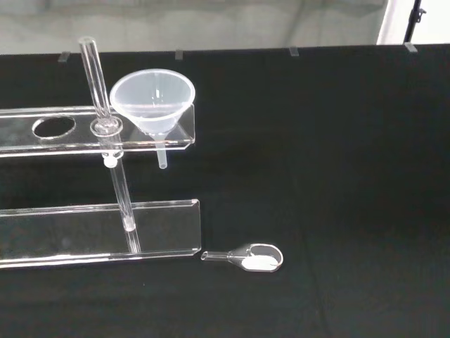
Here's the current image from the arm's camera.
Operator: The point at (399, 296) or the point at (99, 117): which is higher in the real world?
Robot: It's the point at (99, 117).
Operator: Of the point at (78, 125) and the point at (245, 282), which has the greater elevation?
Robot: It's the point at (78, 125).
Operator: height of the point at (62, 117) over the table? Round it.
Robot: It's 0.18 metres up.
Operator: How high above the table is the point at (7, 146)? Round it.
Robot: Its height is 0.18 metres.
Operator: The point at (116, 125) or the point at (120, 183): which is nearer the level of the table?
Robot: It's the point at (120, 183).
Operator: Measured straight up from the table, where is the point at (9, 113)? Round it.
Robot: It's 0.19 metres up.
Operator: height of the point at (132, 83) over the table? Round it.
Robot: Its height is 0.22 metres.
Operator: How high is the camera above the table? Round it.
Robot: The camera is at 0.47 metres.
